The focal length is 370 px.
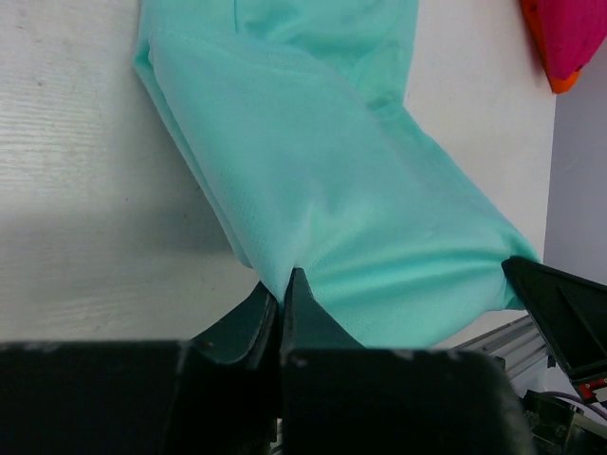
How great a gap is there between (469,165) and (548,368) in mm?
487

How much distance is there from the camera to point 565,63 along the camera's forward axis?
0.51 metres

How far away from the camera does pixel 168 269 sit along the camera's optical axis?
23.9 centimetres

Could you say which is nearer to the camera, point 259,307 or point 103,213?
point 259,307

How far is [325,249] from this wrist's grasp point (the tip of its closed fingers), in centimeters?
3.1

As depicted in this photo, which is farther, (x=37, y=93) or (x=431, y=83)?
(x=431, y=83)

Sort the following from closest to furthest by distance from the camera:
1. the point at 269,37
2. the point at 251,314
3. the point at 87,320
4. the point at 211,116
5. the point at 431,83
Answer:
the point at 251,314
the point at 211,116
the point at 87,320
the point at 269,37
the point at 431,83

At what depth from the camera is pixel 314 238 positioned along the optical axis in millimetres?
168

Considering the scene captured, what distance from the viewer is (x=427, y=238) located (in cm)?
21.9

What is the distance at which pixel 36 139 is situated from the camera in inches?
7.50

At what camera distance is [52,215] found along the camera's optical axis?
19.8 centimetres

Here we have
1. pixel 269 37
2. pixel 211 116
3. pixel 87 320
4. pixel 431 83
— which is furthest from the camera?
pixel 431 83

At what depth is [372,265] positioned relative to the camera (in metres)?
0.19

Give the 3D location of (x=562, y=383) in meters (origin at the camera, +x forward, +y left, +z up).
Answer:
(0.676, -0.480, -0.279)

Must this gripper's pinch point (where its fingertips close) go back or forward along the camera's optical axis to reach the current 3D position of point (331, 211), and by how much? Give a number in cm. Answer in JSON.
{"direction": "forward", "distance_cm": 3.5}

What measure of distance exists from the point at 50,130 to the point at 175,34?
0.09 m

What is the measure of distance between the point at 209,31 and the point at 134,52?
4.6 centimetres

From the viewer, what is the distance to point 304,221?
0.544 feet

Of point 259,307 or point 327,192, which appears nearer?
point 259,307

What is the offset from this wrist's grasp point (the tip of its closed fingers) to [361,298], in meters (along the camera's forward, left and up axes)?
(0.037, -0.035, -0.016)

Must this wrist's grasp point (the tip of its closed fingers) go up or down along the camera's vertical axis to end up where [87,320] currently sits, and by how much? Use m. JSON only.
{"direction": "down", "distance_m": 0.034}

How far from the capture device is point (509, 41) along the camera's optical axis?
488mm

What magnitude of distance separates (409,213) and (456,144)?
0.26 meters

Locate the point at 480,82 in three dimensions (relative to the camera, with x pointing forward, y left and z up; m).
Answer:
(0.451, -0.218, 0.182)

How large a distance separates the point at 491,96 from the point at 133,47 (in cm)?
43.2

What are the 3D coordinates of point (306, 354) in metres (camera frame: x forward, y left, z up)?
(0.033, 0.000, -0.011)

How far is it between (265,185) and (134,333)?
13.8cm
